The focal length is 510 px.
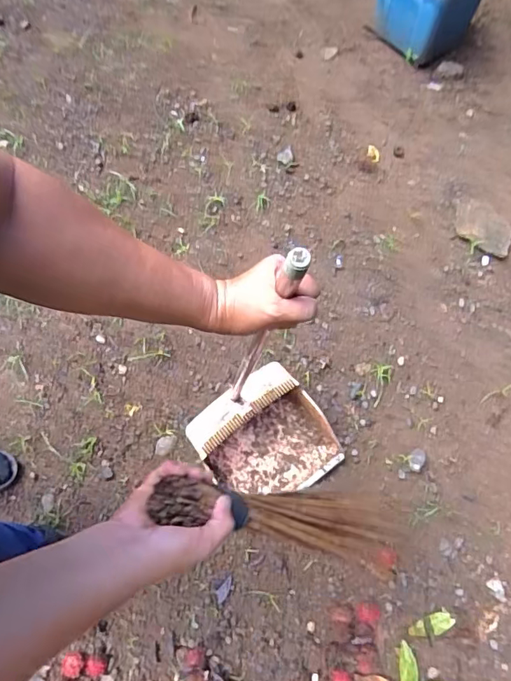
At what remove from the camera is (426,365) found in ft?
4.062

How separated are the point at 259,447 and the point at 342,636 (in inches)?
15.67

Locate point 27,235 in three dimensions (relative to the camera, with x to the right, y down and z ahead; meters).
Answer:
(-0.154, -0.071, 0.337)

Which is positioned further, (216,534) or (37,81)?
(37,81)

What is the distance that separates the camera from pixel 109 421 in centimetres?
118.8

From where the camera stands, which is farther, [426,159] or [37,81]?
[37,81]

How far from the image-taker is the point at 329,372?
1.219 m

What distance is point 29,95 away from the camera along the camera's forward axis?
1616 millimetres

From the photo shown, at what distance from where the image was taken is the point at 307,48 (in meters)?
1.608

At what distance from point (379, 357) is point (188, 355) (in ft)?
1.499

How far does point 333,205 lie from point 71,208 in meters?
1.115

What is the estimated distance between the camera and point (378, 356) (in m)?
1.238

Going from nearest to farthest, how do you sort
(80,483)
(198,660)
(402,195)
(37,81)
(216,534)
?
(216,534) < (198,660) < (80,483) < (402,195) < (37,81)

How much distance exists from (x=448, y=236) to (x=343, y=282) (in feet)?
1.006

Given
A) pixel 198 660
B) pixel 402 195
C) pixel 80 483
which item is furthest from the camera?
pixel 402 195

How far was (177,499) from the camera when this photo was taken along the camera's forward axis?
1.455 feet

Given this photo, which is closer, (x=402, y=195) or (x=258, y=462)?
(x=258, y=462)

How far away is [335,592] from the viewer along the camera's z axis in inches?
41.42

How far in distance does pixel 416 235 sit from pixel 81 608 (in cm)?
123.3

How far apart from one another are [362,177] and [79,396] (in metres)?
0.941

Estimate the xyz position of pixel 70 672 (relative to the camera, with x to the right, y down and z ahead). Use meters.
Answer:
(-0.363, 0.649, 0.975)

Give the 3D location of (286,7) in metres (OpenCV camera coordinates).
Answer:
(0.101, -1.107, 1.726)

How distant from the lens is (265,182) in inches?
55.57
